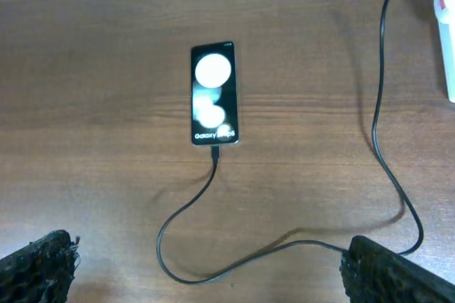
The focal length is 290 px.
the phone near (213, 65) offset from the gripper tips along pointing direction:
0.393 m.
